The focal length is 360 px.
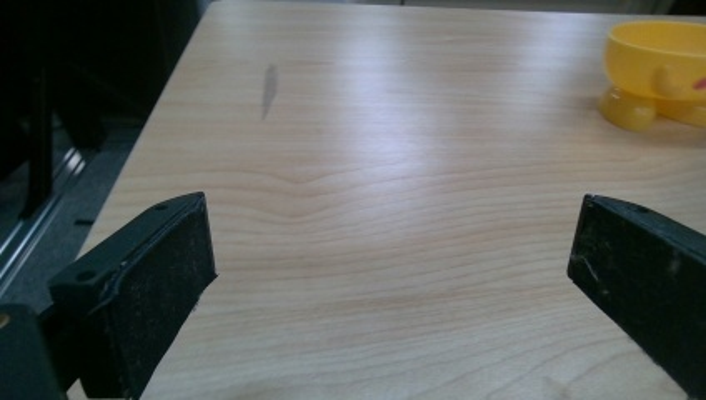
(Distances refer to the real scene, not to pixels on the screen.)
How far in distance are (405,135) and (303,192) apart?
85 millimetres

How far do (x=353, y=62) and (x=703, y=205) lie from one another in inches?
10.35

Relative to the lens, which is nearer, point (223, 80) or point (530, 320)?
point (530, 320)

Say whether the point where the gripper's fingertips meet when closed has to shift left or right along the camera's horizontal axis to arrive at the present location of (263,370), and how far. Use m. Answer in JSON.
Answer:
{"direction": "left", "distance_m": 0.040}

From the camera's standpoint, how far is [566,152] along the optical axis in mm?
238

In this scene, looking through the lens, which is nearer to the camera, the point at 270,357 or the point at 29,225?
the point at 270,357

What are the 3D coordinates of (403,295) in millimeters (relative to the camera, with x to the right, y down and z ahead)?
(21, 39, 147)

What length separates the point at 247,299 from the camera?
14.1 cm

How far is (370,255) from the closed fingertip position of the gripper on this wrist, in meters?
0.05

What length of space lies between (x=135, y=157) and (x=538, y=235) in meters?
0.22

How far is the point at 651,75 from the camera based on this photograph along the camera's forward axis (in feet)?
0.77

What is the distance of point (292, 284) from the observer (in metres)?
0.15

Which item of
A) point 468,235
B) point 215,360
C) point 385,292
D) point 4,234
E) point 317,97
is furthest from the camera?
point 4,234

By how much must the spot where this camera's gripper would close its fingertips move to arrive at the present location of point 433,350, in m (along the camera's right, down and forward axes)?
(0.020, 0.047, 0.017)

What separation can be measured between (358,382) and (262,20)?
381 millimetres

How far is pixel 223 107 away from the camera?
0.25 meters

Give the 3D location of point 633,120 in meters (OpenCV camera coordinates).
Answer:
(0.200, -0.057, 0.255)

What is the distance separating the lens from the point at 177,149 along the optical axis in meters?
0.21

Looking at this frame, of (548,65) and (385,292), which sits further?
(548,65)

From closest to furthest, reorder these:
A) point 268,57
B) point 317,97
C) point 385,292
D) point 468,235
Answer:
point 385,292 → point 468,235 → point 317,97 → point 268,57

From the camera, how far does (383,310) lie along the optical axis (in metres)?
0.14

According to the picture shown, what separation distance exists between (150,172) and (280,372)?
5.20 inches

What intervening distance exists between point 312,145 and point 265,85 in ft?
0.29

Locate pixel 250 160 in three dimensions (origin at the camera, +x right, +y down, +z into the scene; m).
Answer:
(-0.058, -0.022, 0.206)

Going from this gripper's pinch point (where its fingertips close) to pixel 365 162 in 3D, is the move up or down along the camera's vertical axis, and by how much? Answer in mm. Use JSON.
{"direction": "up", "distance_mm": 30}

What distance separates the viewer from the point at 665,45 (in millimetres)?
276

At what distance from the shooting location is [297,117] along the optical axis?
0.24 meters
